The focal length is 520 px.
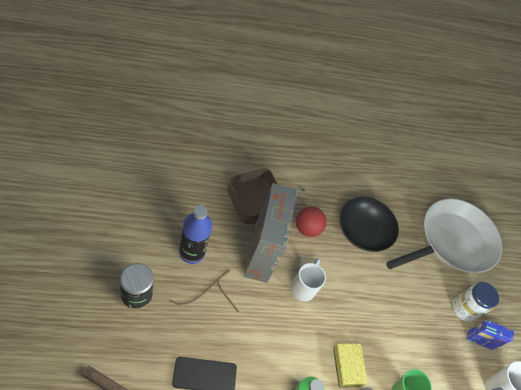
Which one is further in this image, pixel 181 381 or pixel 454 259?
pixel 454 259

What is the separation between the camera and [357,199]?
1.480 meters

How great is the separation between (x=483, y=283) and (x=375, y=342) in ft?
1.053

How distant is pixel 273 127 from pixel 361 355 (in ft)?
2.396

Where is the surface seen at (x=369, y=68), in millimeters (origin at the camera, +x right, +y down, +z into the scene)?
(392, -453, 1851)

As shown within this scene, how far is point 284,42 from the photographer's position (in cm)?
183.2

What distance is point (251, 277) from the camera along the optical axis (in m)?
1.322

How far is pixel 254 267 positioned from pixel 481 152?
950 millimetres

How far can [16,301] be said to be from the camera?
3.880ft

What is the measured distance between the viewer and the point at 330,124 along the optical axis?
1.669 metres

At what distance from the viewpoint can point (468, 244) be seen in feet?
4.996

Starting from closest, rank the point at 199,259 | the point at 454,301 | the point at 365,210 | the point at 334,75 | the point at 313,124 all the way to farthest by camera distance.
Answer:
1. the point at 199,259
2. the point at 454,301
3. the point at 365,210
4. the point at 313,124
5. the point at 334,75

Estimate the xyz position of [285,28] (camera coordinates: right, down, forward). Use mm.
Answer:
(90, -603, 1873)

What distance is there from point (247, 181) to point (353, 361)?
56.7 centimetres

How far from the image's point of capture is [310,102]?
5.586ft

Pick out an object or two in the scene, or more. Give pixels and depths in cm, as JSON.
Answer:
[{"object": "pan", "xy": [457, 238], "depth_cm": 152.6}]

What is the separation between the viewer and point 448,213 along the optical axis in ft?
5.148
